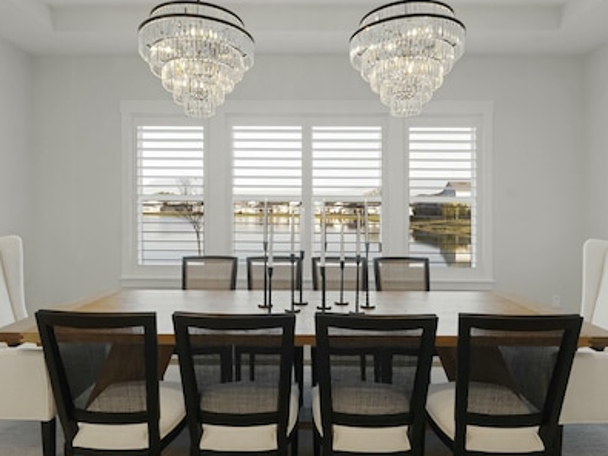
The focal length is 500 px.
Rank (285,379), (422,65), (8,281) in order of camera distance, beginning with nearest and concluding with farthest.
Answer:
(285,379)
(422,65)
(8,281)

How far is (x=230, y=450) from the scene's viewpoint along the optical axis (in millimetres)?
1853

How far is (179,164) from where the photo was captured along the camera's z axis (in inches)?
192

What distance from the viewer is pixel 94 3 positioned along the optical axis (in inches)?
160

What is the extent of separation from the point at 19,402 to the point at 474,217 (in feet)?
13.1

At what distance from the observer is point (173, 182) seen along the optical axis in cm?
488

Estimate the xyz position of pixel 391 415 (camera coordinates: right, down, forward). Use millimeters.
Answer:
(323, 686, 1832)

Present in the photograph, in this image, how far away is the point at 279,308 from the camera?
2.73 metres

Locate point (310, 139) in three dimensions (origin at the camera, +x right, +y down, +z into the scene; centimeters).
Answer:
(6, -85, 482)

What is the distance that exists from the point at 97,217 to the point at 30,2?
6.28 ft

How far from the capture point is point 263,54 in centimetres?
473

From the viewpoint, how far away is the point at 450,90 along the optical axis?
4742 millimetres

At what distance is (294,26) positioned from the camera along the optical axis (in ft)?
13.4

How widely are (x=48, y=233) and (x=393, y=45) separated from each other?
3917 millimetres

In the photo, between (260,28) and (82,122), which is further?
(82,122)

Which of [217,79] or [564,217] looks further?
[564,217]

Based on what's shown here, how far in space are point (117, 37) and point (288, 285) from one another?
8.48ft

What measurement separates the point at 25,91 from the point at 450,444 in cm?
474

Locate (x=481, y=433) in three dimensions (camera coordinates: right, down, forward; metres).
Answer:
(0.66, 0.76, 1.85)

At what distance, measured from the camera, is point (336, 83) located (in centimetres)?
475

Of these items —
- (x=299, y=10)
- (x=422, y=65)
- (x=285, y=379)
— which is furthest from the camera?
(x=299, y=10)

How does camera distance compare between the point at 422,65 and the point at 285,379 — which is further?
the point at 422,65

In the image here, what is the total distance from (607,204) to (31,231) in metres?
5.36
